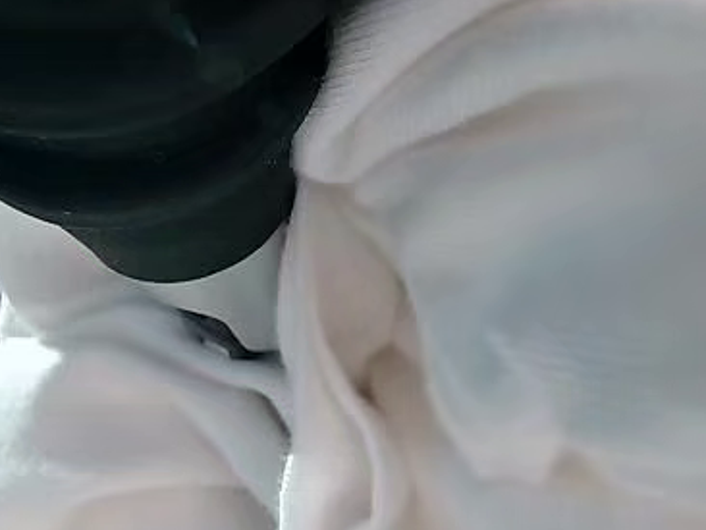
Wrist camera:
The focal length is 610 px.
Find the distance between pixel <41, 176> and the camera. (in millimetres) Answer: Maybe 68 mm.
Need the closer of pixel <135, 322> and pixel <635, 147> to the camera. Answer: pixel <635, 147>
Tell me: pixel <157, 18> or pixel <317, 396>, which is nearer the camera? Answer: pixel <157, 18>
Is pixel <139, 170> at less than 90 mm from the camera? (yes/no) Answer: yes
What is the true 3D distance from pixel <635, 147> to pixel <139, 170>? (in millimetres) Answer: About 52 mm, straight-line.
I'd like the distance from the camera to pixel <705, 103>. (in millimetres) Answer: Pixel <705, 103> sits about 59 mm away.
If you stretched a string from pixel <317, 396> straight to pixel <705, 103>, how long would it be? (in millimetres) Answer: The distance is about 54 mm.
